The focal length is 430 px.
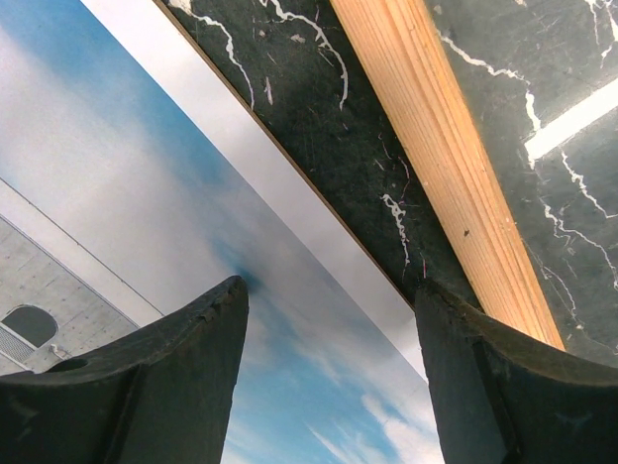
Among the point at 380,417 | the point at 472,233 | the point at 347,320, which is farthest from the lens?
the point at 380,417

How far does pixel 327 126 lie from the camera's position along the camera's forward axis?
12.6 centimetres

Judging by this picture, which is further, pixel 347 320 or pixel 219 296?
pixel 347 320

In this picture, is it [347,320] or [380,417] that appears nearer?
[347,320]

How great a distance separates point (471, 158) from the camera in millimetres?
119

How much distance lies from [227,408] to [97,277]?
6.8cm

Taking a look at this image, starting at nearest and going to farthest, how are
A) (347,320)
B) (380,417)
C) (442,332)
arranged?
(442,332) < (347,320) < (380,417)

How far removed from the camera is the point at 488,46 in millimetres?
112

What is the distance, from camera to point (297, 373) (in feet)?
0.550

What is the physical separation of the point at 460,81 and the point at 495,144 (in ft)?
0.072

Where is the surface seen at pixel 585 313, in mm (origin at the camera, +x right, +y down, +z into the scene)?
(102, 30, 149)

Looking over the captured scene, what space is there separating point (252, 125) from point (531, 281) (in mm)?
104

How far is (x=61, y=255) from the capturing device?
150 mm

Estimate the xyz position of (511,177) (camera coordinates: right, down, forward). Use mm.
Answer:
(63, -17, 128)

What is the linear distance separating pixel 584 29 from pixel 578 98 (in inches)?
0.72

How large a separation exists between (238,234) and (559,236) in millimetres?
106

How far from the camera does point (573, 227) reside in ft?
0.440

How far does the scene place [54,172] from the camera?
0.444ft

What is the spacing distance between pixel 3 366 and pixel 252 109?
14.7cm

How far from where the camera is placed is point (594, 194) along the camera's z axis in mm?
129

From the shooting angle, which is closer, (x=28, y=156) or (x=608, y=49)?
(x=608, y=49)

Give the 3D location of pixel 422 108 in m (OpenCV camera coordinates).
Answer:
(0.031, -0.033, 0.114)

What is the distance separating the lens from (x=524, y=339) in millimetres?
87
